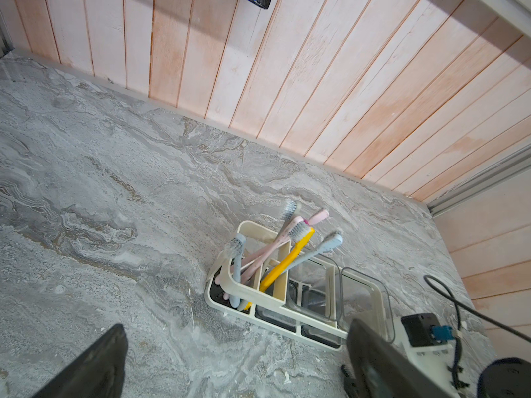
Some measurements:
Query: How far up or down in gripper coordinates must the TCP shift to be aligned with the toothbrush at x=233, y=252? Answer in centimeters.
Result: Shift 6.4cm down.
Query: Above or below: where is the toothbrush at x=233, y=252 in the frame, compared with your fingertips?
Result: In the frame, the toothbrush at x=233, y=252 is above the fingertips.
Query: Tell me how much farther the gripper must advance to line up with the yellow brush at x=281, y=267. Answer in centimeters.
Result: About 11.5cm, forward only.
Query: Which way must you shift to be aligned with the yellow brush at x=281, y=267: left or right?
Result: It's right for the yellow brush at x=281, y=267.
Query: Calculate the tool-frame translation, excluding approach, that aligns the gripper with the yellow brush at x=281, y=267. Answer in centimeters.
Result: It's 4.6cm right and 7.1cm down.
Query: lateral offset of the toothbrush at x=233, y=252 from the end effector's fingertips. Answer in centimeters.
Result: Approximately 0.4cm left.
